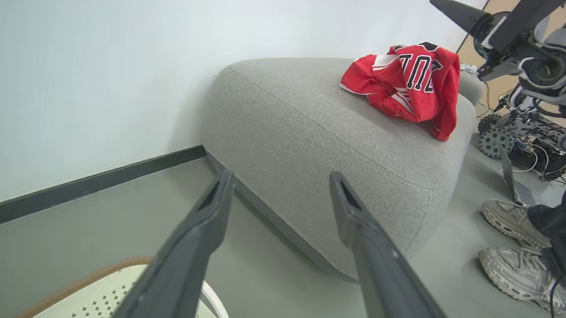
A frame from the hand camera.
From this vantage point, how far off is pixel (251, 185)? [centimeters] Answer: 51.8
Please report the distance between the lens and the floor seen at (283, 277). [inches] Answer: 20.3
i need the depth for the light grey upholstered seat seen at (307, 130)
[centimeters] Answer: 42.3
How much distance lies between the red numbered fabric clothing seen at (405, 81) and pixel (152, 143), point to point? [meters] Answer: 0.567
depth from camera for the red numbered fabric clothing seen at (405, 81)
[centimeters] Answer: 40.7
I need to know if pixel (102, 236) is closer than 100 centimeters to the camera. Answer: yes
